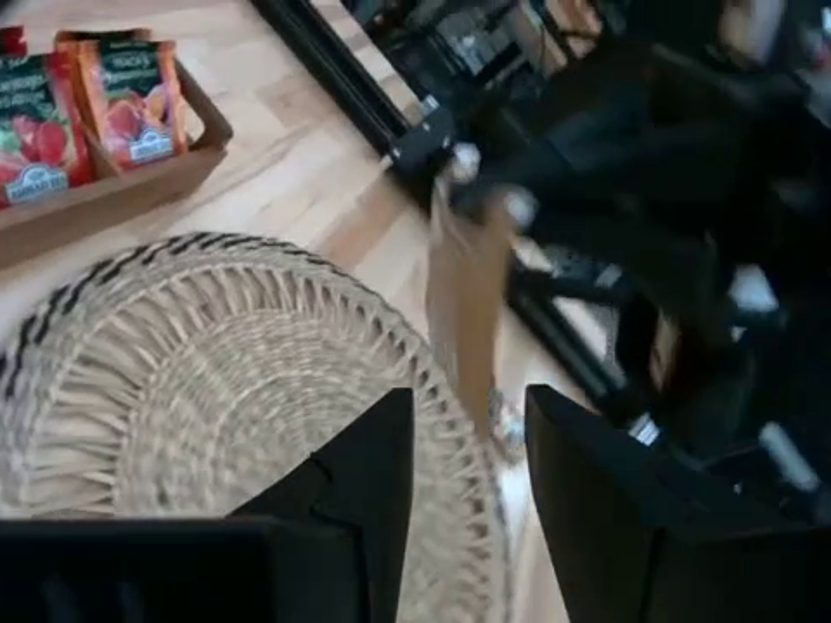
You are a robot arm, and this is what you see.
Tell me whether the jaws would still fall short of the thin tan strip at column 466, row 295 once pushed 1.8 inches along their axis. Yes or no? yes
